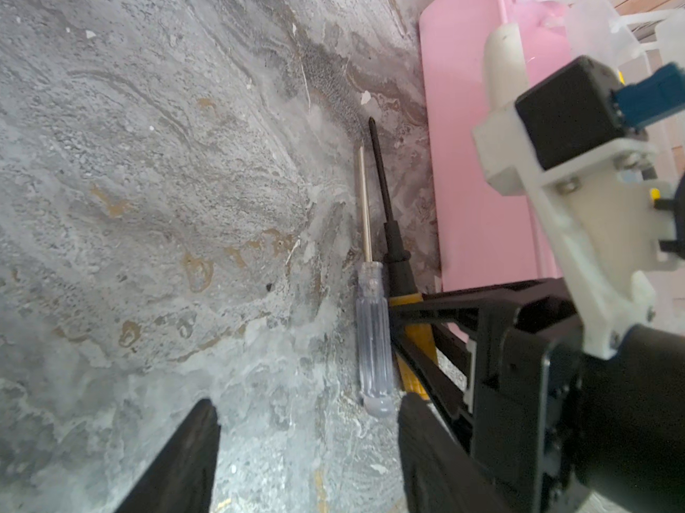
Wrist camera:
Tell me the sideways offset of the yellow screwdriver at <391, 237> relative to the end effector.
right: 5.4 cm

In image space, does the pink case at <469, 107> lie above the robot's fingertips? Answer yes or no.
yes

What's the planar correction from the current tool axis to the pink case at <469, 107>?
right: 11.2 cm, then up: 4.1 cm

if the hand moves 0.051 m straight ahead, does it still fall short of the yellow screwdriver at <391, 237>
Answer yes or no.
yes

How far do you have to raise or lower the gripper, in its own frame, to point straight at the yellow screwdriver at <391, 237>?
down: 2.2 cm

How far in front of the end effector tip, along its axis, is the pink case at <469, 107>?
18.0 cm

